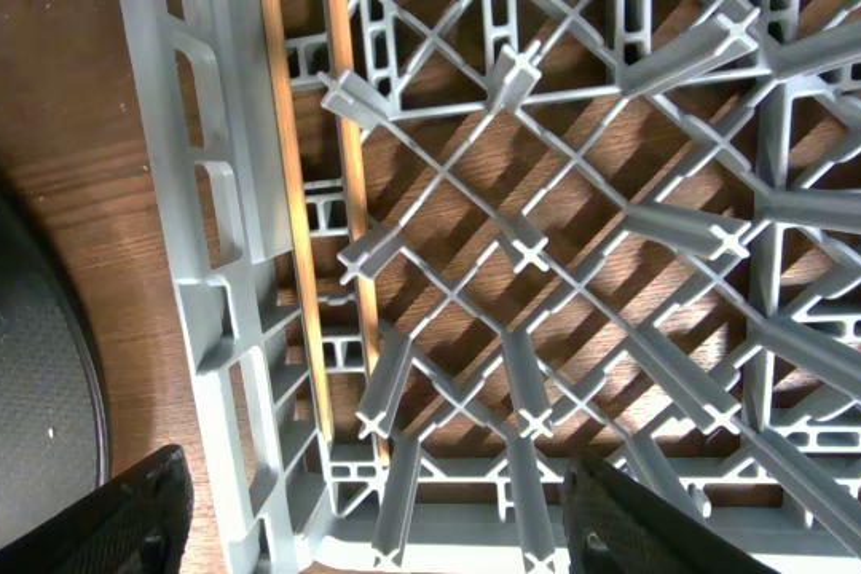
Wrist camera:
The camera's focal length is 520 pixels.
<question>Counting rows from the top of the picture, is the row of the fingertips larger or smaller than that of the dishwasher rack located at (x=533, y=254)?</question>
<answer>larger</answer>
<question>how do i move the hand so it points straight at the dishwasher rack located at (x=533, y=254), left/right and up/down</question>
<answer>right: 0.047 m, up: 0.018 m</answer>
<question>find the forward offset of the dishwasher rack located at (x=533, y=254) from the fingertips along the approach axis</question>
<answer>0.067 m</answer>
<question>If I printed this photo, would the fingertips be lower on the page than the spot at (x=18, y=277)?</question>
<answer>yes</answer>
